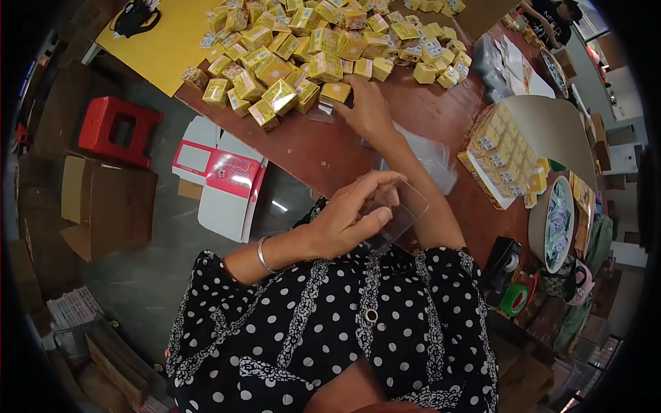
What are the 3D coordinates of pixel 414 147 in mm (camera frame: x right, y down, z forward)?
(168, -102, 391)

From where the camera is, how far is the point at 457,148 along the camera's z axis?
16.97 inches

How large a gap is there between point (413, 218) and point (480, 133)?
27.7cm

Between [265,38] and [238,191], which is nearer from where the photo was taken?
[265,38]

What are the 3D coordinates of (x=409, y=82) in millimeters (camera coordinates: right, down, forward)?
(187, -272, 421)

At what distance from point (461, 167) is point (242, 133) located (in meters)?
0.491

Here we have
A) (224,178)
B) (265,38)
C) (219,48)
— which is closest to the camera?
(265,38)

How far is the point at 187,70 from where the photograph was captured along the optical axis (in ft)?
1.084

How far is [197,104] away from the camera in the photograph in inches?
15.05

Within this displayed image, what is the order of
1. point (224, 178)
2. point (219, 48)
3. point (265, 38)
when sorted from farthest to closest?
point (224, 178), point (219, 48), point (265, 38)

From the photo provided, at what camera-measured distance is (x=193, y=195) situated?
79.9 cm

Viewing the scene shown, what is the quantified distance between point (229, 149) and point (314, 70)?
0.601 meters

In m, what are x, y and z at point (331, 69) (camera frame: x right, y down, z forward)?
(0.004, -0.225, 0.322)

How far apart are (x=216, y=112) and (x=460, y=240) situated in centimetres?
53.1

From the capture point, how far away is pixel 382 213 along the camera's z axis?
0.226 meters

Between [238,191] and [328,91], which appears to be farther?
[238,191]

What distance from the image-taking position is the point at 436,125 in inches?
16.88

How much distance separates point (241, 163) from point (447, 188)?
72.9 centimetres

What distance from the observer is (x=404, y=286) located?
0.262m

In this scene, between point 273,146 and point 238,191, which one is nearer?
point 273,146

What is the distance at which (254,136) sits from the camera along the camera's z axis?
0.392m

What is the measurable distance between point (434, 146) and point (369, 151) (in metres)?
0.139

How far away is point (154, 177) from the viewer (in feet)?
3.038
